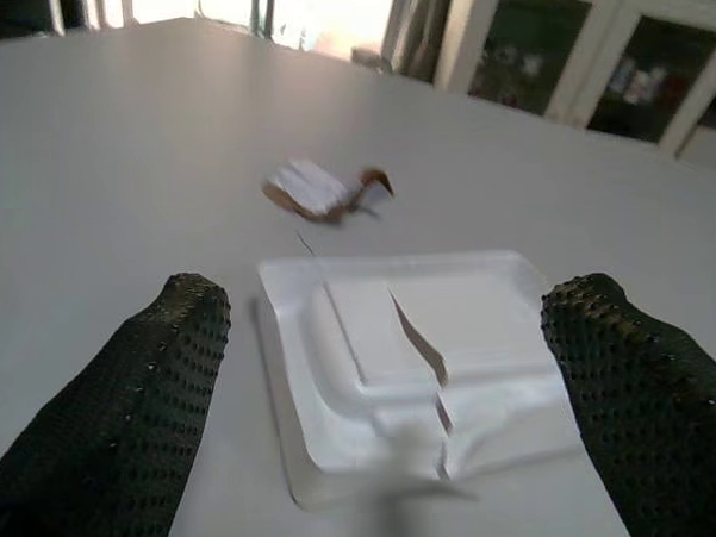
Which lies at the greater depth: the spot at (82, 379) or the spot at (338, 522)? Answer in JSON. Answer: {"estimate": "spot at (338, 522)"}
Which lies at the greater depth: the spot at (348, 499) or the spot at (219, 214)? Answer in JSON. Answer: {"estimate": "spot at (219, 214)"}
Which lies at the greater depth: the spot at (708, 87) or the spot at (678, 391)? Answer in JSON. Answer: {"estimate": "spot at (708, 87)"}
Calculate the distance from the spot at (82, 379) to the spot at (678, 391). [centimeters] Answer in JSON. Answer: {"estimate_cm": 8.0}
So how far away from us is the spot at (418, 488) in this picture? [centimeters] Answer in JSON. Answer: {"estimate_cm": 18.0}
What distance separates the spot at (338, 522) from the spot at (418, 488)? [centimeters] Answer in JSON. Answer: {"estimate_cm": 3.2}
